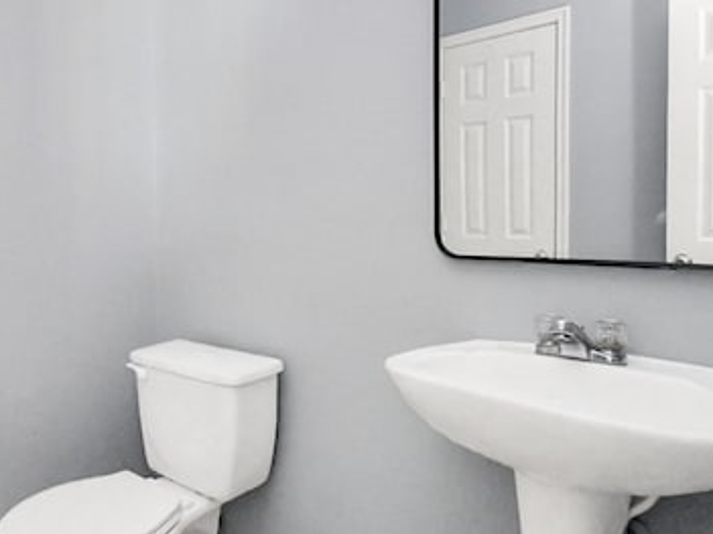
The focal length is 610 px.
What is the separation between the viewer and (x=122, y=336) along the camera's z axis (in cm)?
197

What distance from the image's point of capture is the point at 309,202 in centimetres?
164

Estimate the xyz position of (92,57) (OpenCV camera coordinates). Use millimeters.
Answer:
(-853, -677, 1823)

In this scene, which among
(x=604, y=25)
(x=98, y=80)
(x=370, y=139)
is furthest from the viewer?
(x=98, y=80)

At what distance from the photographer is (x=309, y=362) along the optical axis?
168 centimetres

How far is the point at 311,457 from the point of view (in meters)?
1.70

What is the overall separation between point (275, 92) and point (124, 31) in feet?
2.17

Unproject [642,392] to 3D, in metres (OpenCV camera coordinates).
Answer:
(0.48, 0.21, 1.13)

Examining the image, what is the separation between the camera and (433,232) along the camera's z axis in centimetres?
143

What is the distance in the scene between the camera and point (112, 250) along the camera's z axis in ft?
6.33

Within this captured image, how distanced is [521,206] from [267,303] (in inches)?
30.9

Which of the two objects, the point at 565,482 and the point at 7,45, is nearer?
the point at 565,482

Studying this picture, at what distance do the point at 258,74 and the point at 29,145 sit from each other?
2.36 ft

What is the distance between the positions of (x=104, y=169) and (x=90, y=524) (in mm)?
1083

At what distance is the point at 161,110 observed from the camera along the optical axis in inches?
78.5

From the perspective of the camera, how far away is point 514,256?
1328 millimetres

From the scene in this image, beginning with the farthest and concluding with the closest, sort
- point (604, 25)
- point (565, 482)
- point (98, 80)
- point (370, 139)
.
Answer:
point (98, 80) > point (370, 139) > point (604, 25) > point (565, 482)

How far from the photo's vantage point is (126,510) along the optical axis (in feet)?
4.65

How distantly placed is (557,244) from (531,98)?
31 cm

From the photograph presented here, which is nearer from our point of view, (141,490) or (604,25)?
(604,25)

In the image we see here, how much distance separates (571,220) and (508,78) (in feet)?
1.07

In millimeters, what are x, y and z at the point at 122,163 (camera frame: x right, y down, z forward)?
(-791, -351, 1937)

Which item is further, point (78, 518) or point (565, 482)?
point (78, 518)
